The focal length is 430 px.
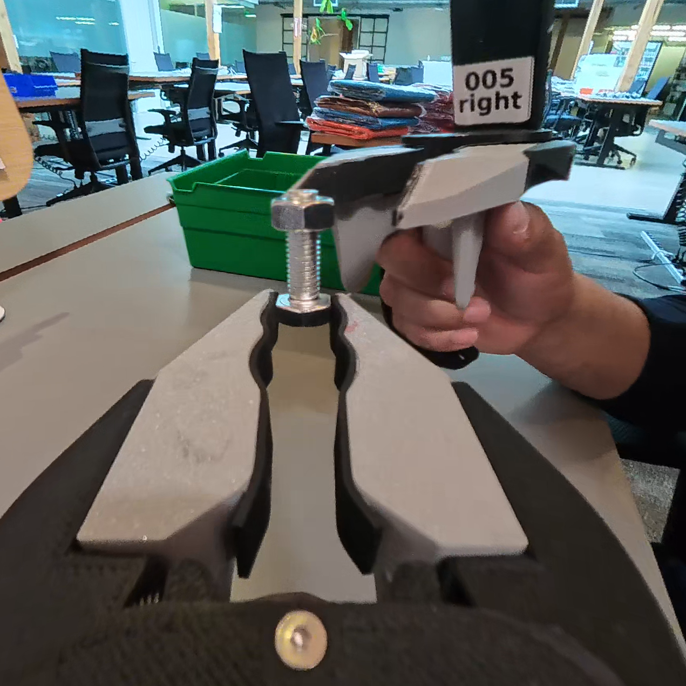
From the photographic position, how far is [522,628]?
0.057 metres

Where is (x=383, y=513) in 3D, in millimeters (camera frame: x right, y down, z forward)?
(6, 27, 69)

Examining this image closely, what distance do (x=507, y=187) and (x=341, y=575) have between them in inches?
7.28

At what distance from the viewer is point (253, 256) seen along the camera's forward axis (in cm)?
47.5

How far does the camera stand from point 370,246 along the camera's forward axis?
0.200 m

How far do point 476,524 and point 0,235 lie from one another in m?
0.697

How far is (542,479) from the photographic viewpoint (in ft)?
0.253

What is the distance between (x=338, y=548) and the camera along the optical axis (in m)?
0.225

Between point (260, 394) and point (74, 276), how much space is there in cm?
47.6

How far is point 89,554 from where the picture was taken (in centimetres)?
6.0

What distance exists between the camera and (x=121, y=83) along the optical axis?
105.85 inches

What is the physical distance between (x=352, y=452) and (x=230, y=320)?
0.053 metres

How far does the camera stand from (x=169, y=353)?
354mm

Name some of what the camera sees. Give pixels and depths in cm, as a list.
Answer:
- green bin [236,211]: 44.5 cm
- grey table [79,324]: 38.1 cm
- silver bolt [303,256]: 11.9 cm
- silver nut [302,212]: 11.0 cm

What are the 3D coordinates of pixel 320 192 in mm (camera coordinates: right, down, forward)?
(-8, -53, 151)

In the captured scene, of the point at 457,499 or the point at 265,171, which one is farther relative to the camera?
the point at 265,171
